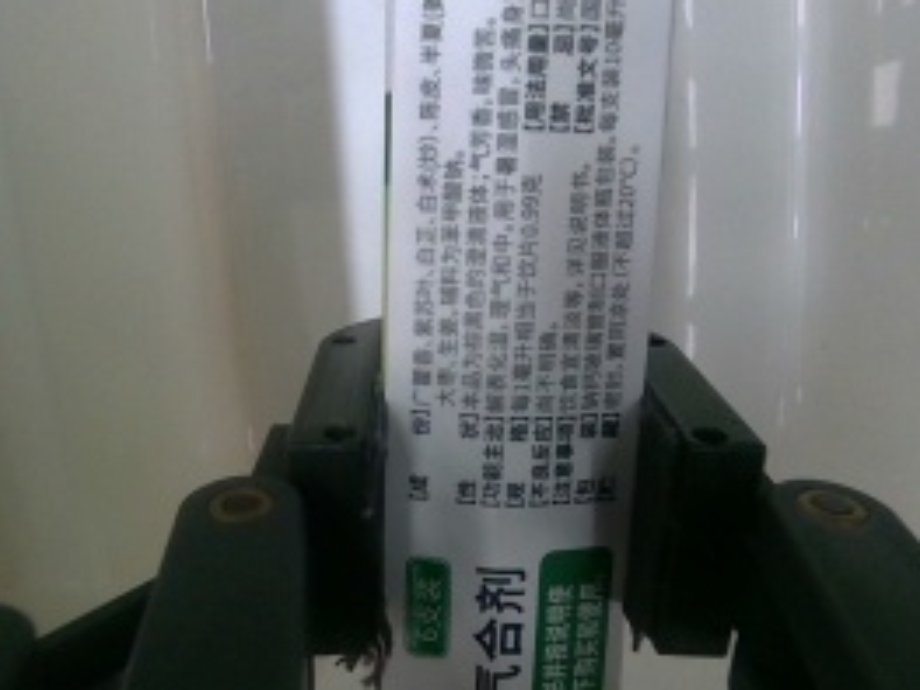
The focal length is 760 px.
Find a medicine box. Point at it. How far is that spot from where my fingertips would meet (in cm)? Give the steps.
Where the fingertips would meet: at (475, 394), depth ~ 11.2 cm
Medicine box: at (522, 194), depth ~ 7.7 cm
Forward = object depth - fingertip depth = 7.7 - 11.2 = -3.5 cm
Right of the fingertips ~ 0.2 cm
Down from the fingertips ~ -2.2 cm
Straight-line distance = sqrt(forward**2 + right**2 + down**2) = sqrt((-3.5)**2 + 0.2**2 + (-2.2)**2) = 4.1 cm
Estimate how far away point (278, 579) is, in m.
0.063
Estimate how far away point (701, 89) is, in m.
0.198
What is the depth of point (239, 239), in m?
0.200
